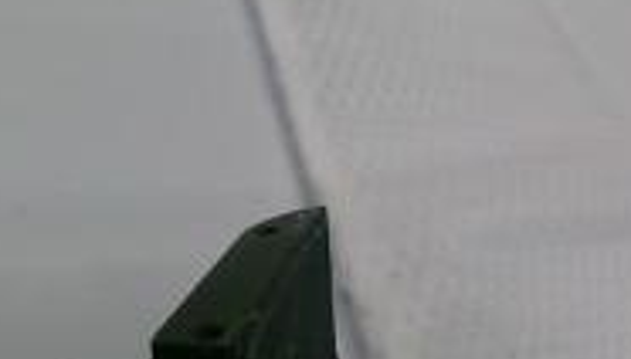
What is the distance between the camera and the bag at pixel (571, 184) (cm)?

25.2 centimeters

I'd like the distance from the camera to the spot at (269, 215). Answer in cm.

20.8 centimeters

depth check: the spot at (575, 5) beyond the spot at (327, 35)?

yes

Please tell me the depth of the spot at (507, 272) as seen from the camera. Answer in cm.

21.5 centimeters

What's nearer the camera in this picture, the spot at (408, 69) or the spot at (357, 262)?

the spot at (357, 262)

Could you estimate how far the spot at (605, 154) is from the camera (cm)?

27.0 centimeters

